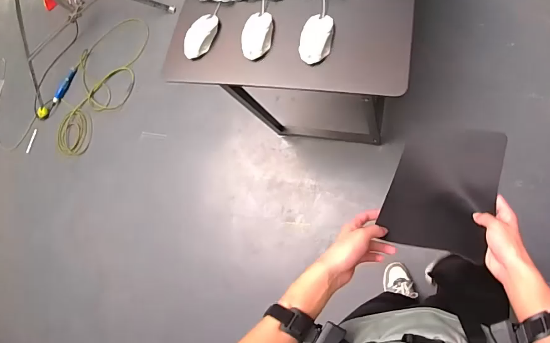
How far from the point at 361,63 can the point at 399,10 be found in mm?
158

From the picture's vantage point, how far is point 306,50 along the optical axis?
793mm

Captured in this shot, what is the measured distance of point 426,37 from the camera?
1.500 m

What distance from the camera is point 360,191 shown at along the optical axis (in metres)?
1.481

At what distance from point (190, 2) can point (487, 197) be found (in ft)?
2.704

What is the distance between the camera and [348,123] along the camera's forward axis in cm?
146.0

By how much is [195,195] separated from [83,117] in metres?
0.910

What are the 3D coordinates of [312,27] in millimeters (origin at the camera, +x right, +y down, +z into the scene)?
(76, -312, 793)

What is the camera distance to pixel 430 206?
554 mm

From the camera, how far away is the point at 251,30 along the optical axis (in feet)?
2.764

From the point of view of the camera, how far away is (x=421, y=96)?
4.851 ft

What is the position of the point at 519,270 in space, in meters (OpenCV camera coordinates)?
(0.307, 0.137, 0.413)

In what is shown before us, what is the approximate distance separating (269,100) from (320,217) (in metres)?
0.543

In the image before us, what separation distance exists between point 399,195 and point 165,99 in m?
1.407

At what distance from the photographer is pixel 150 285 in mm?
1650

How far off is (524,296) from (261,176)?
4.041ft

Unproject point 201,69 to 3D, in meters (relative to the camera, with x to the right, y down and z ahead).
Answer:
(-0.185, -0.242, 0.904)

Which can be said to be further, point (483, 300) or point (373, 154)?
point (373, 154)

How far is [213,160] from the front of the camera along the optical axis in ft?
5.224
